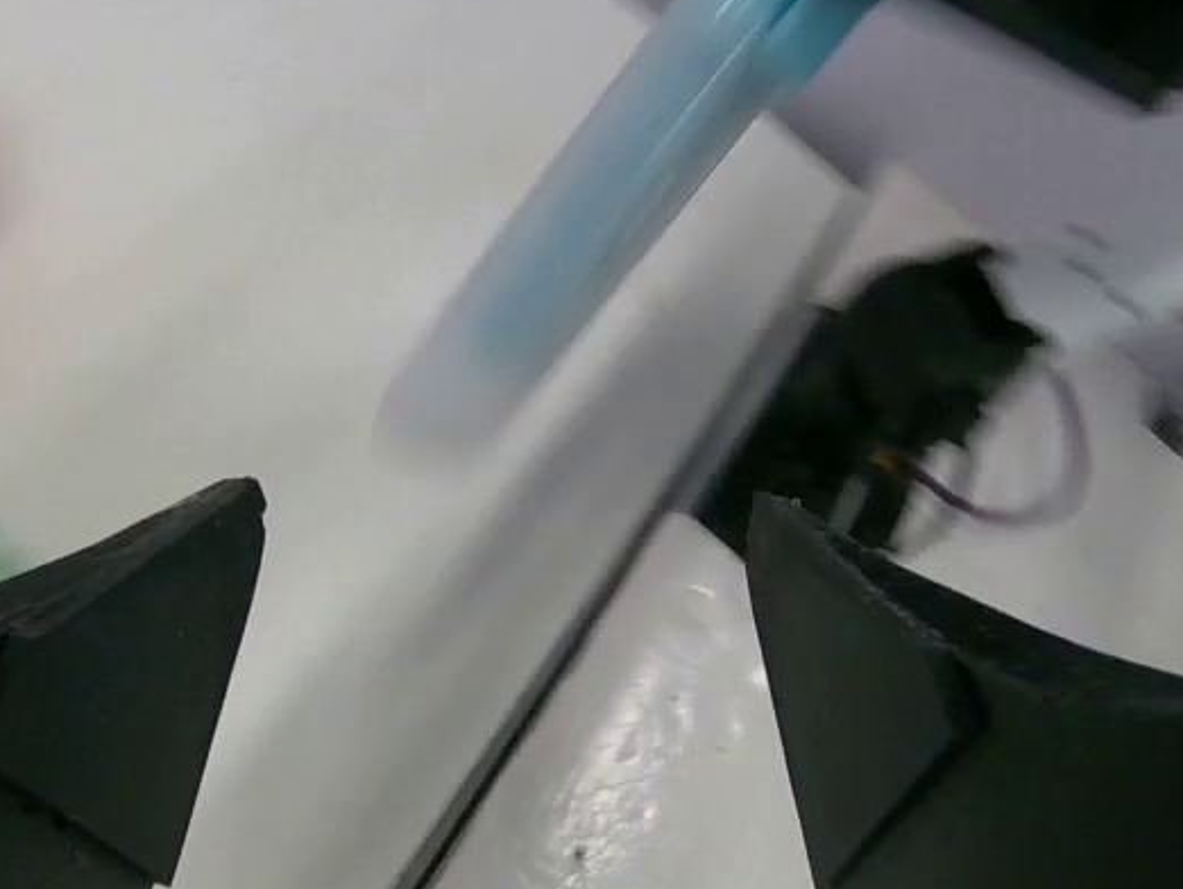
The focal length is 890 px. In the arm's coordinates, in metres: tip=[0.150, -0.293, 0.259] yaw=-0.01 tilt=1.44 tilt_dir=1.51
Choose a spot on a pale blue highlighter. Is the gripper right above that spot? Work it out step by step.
Pale blue highlighter: at (769, 5)
Spot straight below the gripper: (271, 753)
Gap right in the image ≈ 0.008 m
Gap up in the image ≈ 0.040 m
Image right, in the arm's axes = (cos(yaw), sin(yaw)) = (cos(-0.01), sin(-0.01)) = (1.000, -0.010)
Image up, in the arm's axes = (-sin(yaw), cos(yaw)) = (0.010, 1.000)
Move = gap right × image right + gap up × image up = 0.008 × (1.000, -0.010) + 0.040 × (0.010, 1.000) = (0.008, 0.040) m
Goal = tip + move = (0.150, -0.293) + (0.008, 0.040) = (0.158, -0.253) m
Length of the move = √(0.008² + 0.040²) = 0.041 m
Lined up (within 0.02 m)? 0.041 ≥ 0.02, so no
